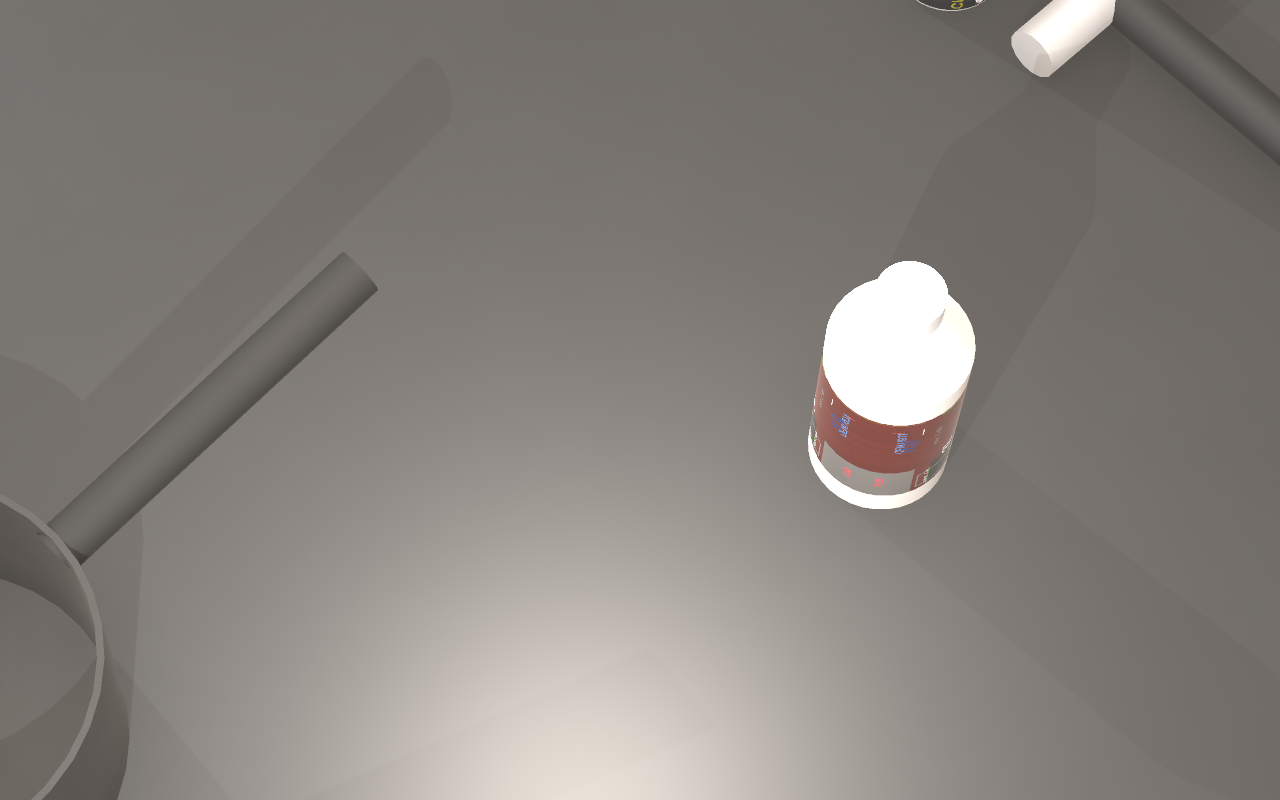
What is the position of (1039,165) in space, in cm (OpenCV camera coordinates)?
(19.0, -11.1, 141.2)

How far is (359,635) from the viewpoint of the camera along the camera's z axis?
1300 mm

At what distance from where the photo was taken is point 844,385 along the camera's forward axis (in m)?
1.245

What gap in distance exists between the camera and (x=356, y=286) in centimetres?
123.8

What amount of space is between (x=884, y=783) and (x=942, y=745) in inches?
1.22

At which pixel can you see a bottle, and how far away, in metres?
[890, 388], 1.236 metres

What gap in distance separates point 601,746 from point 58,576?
0.242 meters

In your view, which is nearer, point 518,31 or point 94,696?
point 94,696

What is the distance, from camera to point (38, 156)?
4.601 ft

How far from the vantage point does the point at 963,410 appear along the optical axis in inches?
53.32

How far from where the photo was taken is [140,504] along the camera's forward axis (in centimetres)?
122.5

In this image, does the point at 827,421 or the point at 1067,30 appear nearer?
the point at 827,421

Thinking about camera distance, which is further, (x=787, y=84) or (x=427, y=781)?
(x=787, y=84)

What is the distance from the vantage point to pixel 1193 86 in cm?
141.6

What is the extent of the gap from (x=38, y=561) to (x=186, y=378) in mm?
131

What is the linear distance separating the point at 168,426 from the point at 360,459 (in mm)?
133

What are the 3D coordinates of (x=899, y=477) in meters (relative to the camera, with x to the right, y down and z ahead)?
(0.114, 0.034, 1.302)

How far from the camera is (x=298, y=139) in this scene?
55.50 inches
